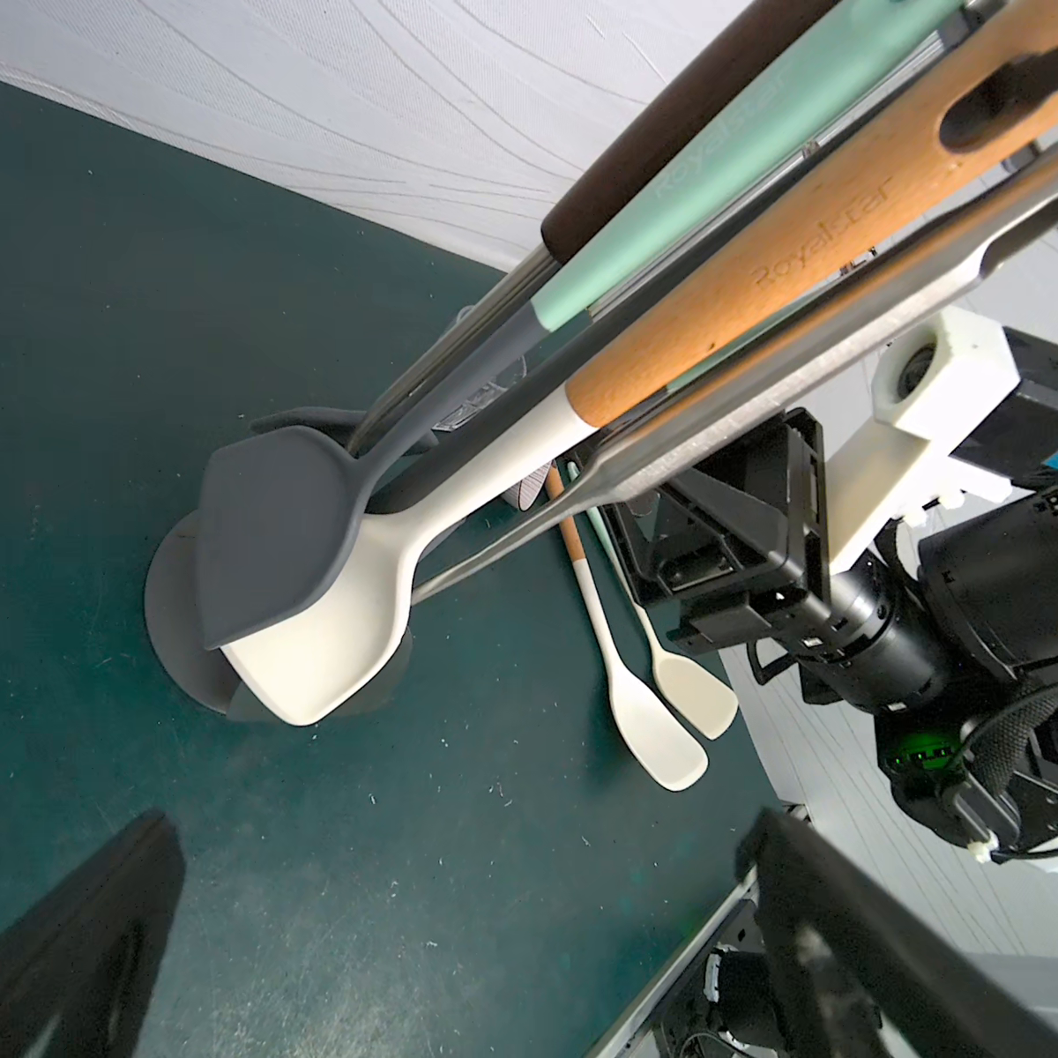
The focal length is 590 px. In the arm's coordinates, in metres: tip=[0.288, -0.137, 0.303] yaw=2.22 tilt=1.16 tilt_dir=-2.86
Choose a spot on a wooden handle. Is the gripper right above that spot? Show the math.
Wooden handle: at (890, 174)
Where the gripper would land: (88, 885)
Gap right in the picture: about 0.043 m
Gap up in the picture: about 0.109 m
Picture right, in the arm's axes = (cos(yaw), sin(yaw)) = (cos(2.22), sin(2.22)) = (-0.605, 0.797)
Picture up, in the arm's axes = (-sin(yaw), cos(yaw)) = (-0.797, -0.605)
Move = gap right * picture right + gap up * picture up = 0.043 * (-0.605, 0.797) + 0.109 * (-0.797, -0.605) = (-0.113, -0.032) m
Goal = tip + move = (0.288, -0.137) + (-0.113, -0.032) = (0.175, -0.169) m
Length of the move = sqrt((-0.113)^2 + (-0.032)^2) = 0.117 m
Lined up (within 0.02 m)? 0.117 >= 0.02, so no
